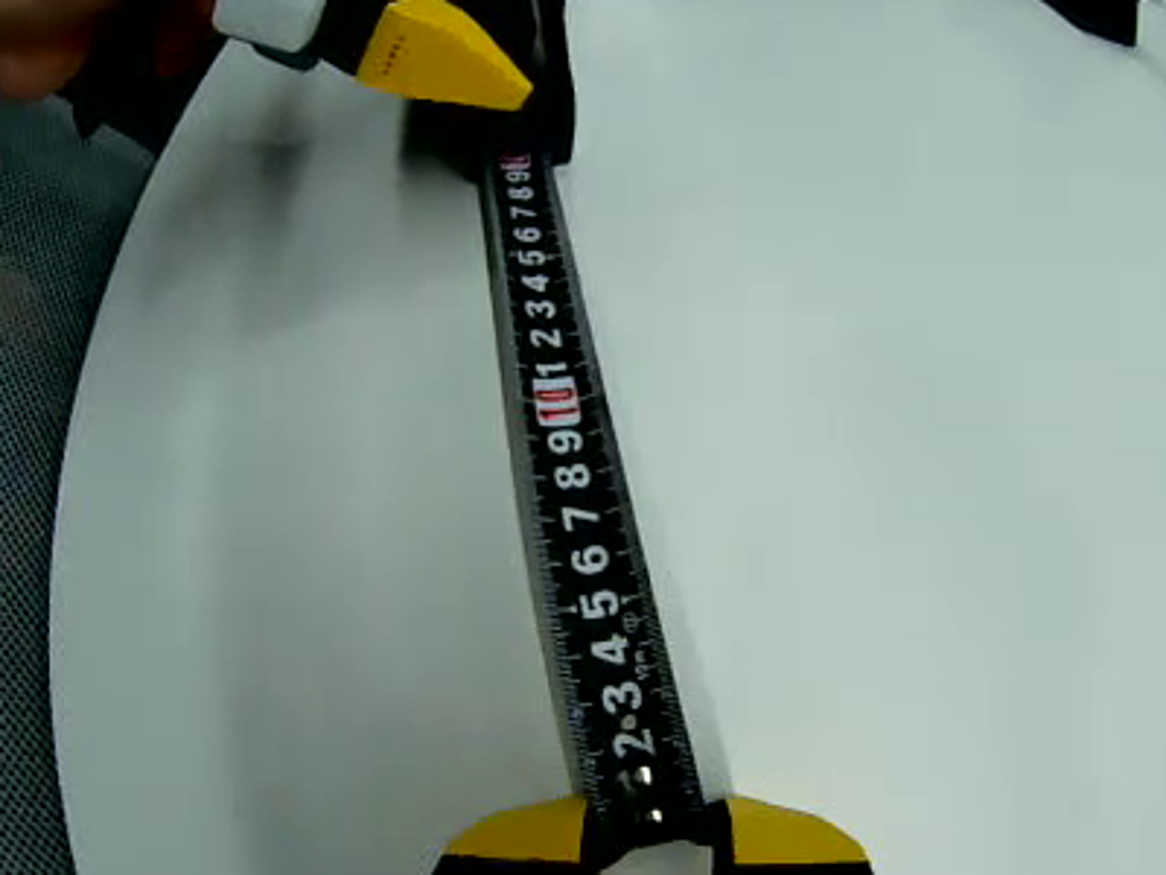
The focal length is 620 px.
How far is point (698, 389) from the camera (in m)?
0.154
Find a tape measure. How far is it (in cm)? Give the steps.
Position in the image: (601, 631)
Opposite edges: (524, 512), (626, 488)
Apparent size = sqrt((626 - 524)^2 + (512 - 488)^2) = 105 px
Actual size: about 2.1 cm
Distance from the camera = focal length * actual size / apparent size = 620 * 2.1 / 105 = 12.4 cm
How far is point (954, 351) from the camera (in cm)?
15.6
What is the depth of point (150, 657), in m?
0.134
